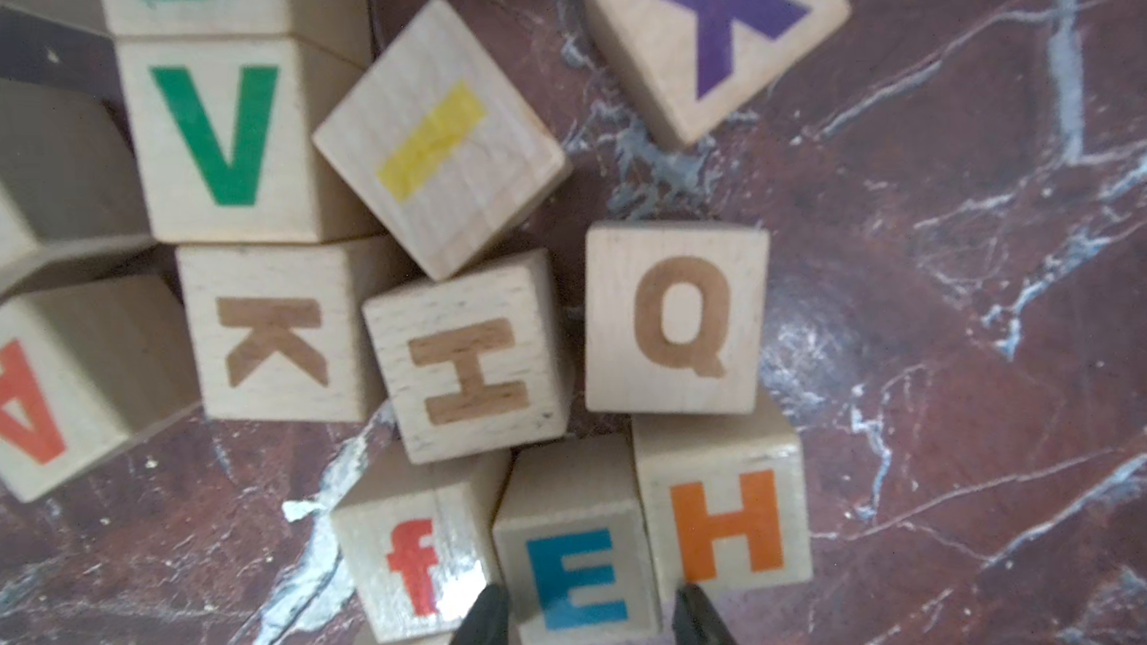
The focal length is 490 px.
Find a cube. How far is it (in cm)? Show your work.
Location: (437, 142)
Edges: (367, 205), (509, 81)
Apparent size = √((509 − 367)² + (205 − 81)²) = 189 px
Actual size ≈ 2.9 cm
Depth = focal length × actual size ÷ apparent size = 490 × 2.9 ÷ 189 = 7.5 cm
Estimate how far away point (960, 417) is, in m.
0.117
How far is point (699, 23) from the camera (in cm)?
7.3
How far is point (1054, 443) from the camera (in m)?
0.117
